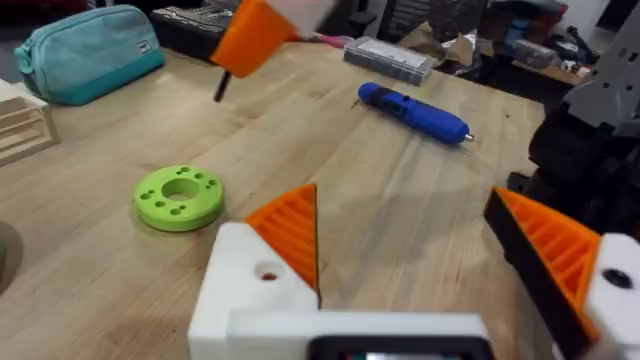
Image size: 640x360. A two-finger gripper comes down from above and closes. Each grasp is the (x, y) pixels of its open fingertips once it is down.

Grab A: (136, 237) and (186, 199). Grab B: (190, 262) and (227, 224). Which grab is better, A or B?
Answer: A

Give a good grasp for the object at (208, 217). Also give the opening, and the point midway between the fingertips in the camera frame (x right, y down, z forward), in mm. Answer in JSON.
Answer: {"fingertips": [[169, 248], [179, 196]], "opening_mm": 74, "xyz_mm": [-144, 37, 368]}

